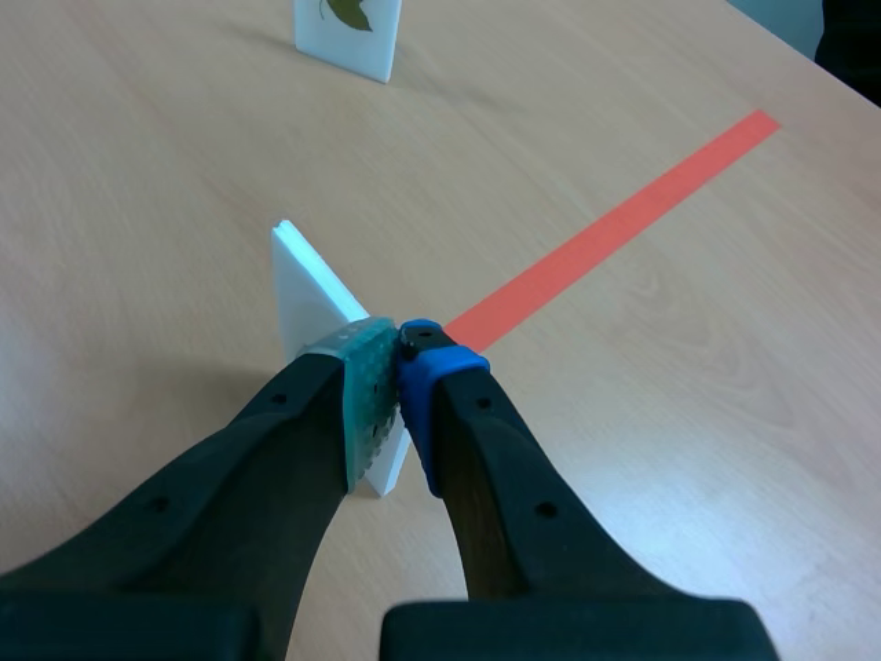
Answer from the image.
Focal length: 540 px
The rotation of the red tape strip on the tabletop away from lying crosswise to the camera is 40 degrees.
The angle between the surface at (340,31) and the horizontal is 87 degrees.
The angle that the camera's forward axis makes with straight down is 28 degrees.
